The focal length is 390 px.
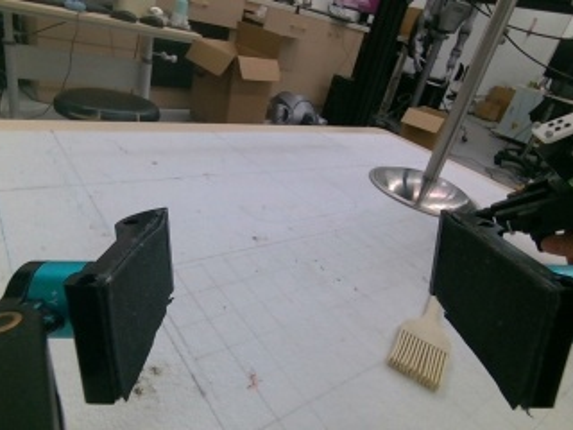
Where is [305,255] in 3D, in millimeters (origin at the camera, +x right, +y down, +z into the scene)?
(15, 33, 317)

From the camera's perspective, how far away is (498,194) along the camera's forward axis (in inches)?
23.60

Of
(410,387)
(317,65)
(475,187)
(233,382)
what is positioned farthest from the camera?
(317,65)

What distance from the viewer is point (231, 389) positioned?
0.630 feet

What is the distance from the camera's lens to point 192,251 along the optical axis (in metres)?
0.282

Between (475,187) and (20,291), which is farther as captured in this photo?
(475,187)

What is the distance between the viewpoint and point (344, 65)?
3.410 metres

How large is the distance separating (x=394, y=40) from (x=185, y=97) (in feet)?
5.369

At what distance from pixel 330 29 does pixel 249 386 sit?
3.338 meters

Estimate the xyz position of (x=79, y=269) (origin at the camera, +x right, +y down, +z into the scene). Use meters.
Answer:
(-0.040, 0.011, 0.073)

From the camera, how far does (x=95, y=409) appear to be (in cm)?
16.5

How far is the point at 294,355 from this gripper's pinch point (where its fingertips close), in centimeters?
13.2

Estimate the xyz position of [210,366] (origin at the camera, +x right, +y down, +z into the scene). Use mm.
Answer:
(-40, 79, 200)

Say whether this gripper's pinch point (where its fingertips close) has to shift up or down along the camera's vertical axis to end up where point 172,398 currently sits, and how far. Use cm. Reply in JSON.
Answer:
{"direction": "down", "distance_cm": 8.0}

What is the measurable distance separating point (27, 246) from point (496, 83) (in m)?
5.017

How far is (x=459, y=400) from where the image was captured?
0.225 meters

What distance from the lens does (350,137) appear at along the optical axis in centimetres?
68.9

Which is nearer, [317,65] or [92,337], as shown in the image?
[92,337]

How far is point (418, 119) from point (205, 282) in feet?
9.699

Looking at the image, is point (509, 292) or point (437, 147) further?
point (437, 147)

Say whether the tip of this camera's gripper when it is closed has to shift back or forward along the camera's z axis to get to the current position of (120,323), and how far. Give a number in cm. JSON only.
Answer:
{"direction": "back", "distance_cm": 4.5}

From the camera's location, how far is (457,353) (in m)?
0.260

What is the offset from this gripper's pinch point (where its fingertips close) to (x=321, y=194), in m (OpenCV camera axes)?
(0.034, -0.029, 0.321)

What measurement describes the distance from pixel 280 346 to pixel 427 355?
95 millimetres

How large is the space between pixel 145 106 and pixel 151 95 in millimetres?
1521

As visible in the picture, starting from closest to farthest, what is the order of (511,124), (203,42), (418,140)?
1. (203,42)
2. (418,140)
3. (511,124)

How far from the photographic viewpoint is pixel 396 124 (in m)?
3.573
